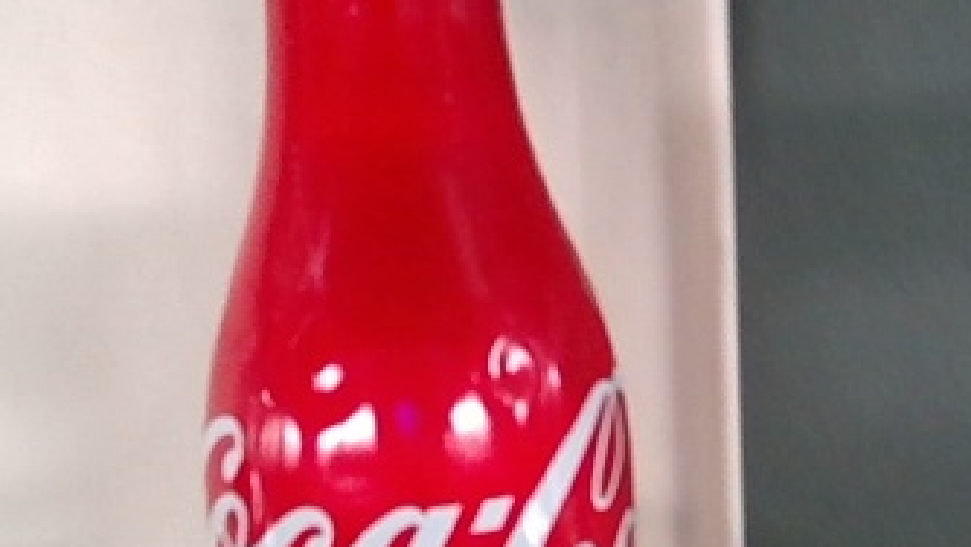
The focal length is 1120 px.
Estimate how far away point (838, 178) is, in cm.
19.9
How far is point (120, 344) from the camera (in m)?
0.201
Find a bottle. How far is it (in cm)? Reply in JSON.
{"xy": [414, 429], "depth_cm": 11.2}
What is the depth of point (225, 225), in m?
0.198
